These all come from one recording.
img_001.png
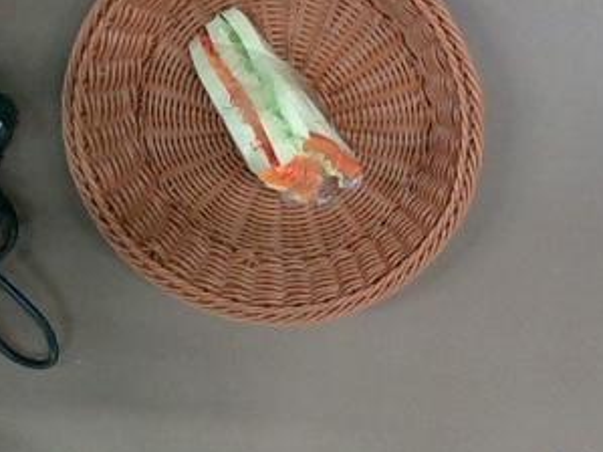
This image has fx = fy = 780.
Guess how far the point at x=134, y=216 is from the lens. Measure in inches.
23.7
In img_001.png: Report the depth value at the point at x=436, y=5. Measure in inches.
20.5
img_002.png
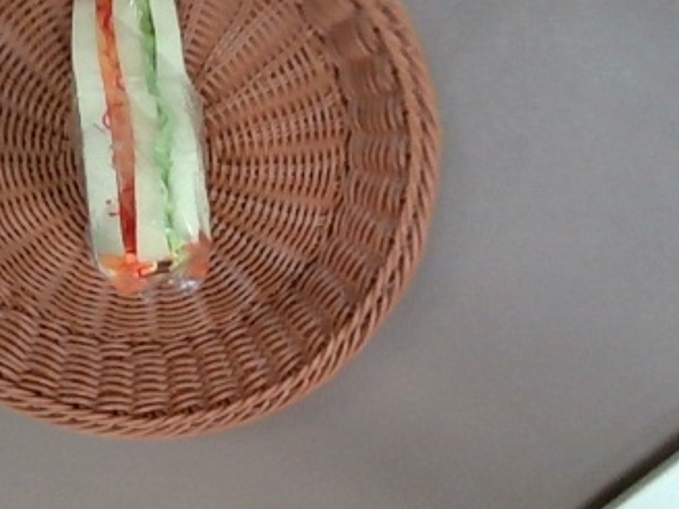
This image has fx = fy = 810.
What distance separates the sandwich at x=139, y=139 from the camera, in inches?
14.1
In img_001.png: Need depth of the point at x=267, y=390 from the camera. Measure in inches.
26.5
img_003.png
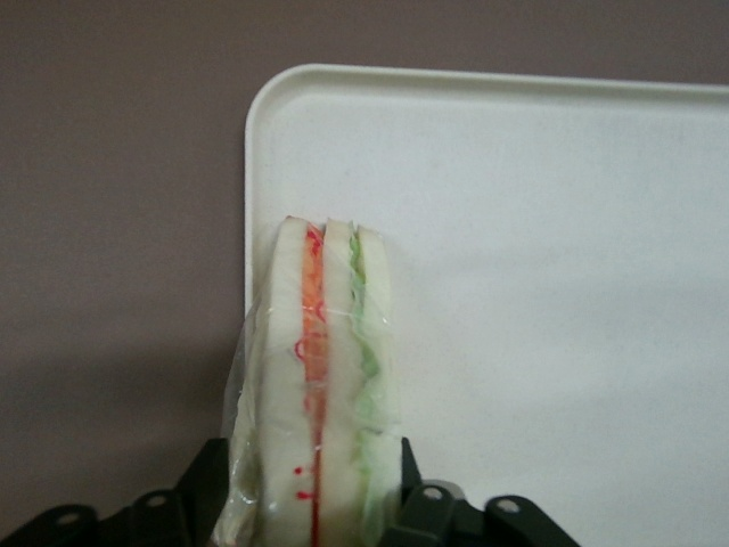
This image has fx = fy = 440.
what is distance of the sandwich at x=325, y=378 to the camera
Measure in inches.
5.6
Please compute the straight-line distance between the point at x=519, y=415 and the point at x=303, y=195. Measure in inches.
6.2
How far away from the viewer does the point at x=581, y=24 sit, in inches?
9.8
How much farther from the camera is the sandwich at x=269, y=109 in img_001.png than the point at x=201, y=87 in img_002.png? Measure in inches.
5.2
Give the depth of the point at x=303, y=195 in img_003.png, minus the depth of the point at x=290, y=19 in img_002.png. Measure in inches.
-7.0
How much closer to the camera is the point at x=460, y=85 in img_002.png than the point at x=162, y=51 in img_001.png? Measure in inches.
5.7
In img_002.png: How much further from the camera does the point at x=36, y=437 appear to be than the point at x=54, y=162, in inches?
2.6
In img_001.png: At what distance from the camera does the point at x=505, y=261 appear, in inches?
24.2
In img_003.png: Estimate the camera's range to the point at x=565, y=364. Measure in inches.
9.2
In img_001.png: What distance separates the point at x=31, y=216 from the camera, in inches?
25.6
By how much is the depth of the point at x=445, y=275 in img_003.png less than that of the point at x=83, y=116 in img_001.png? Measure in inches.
13.7
